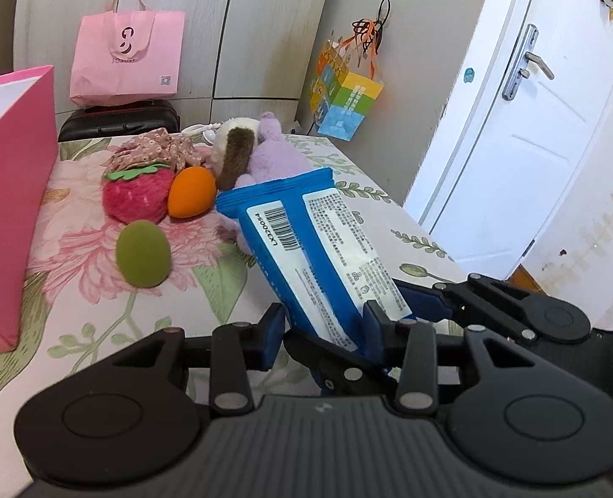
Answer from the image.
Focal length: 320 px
Operator: Let me check the distance from the spot at pixel (436, 168) to the spot at pixel (218, 273). Report lengths in inches.
Robot: 24.6 in.
Operator: Tell me how far into the scene the spot at pixel (269, 274) sits, measured from the camera. Report lengths in inches.
Robot: 6.2 in.
Operator: Find the distance between the spot at pixel (113, 94) and the spot at pixel (96, 257). Report lengths in inches.
Robot: 27.0 in.
Operator: Which is nearer in depth, the spot at pixel (119, 285) or the spot at pixel (218, 273)?
Robot: The spot at pixel (119, 285).
Operator: For the spot at pixel (96, 257) and the spot at pixel (113, 94), whose distance to the camera is larger?
Robot: The spot at pixel (113, 94).
Operator: In this photo, does the spot at pixel (436, 168) lie less than 10 in from the point the shot was taken from? True or false?
Robot: False.
Operator: Tell me the distance between the camera and the spot at pixel (184, 117). Report lengths in inches.
Robot: 36.7 in.
